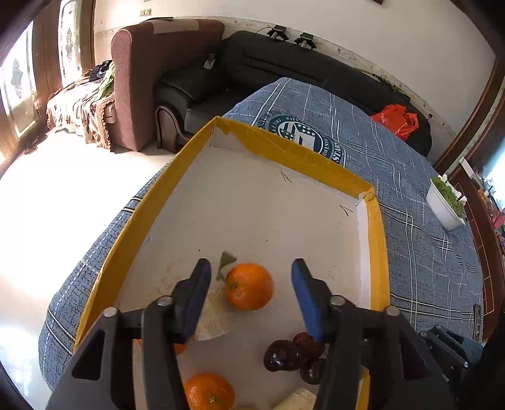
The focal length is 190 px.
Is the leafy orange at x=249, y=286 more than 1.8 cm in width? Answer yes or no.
Yes.
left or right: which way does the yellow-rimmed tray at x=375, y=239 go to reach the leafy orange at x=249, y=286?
Left.
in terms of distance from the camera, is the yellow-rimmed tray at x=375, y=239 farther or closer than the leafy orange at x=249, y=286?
Farther.
